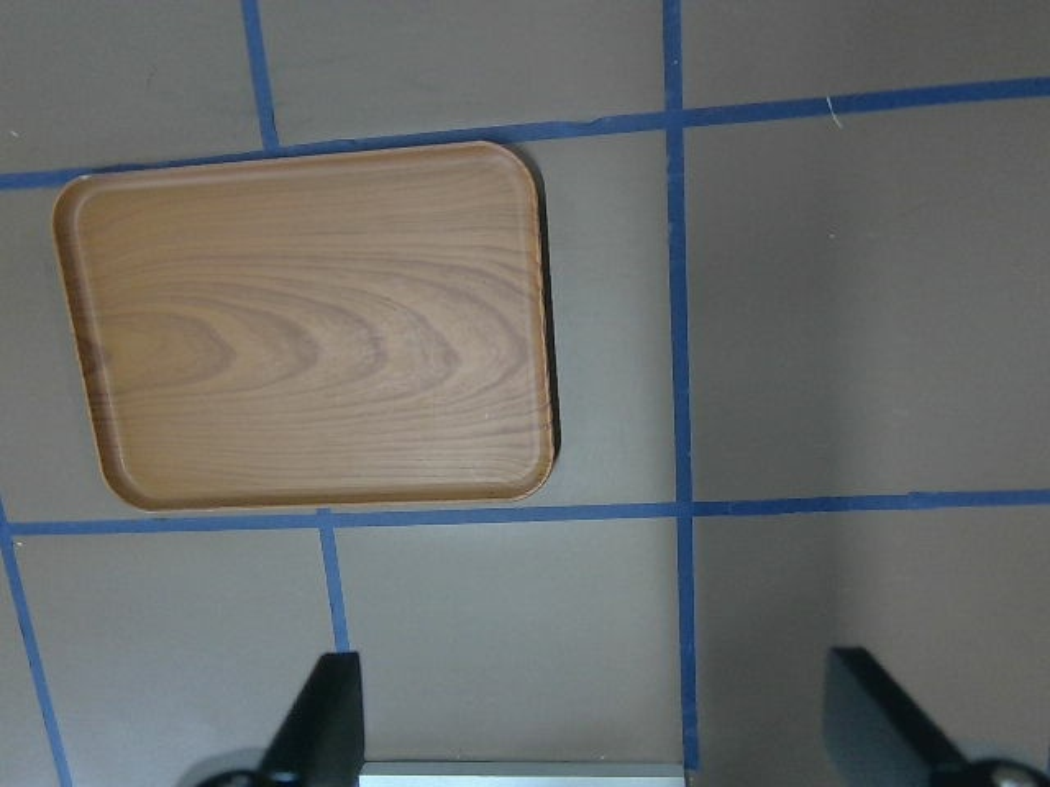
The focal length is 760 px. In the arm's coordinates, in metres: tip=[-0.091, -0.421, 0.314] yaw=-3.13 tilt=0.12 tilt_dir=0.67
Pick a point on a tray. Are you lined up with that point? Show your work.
Tray: pixel (312, 332)
Spot straight below the gripper: (603, 390)
Gap right in the picture ≈ -0.184 m
Gap up in the picture ≈ 0.040 m
Picture right, in the arm's axes = (cos(yaw), sin(yaw)) = (cos(-3.13), sin(-3.13)) = (-1.000, -0.012)
Picture up, in the arm's axes = (-sin(yaw), cos(yaw)) = (0.012, -1.000)
Move = gap right · picture right + gap up · picture up = -0.184 · (-1.000, -0.012) + 0.040 · (0.012, -1.000) = (0.184, -0.038) m
New position = tip + move = (-0.091, -0.421) + (0.184, -0.038) = (0.093, -0.459) m
Length of the move = √(0.184² + (-0.038)²) = 0.188 m
Lined up (within 0.02 m)? 0.188 ≥ 0.02, so no
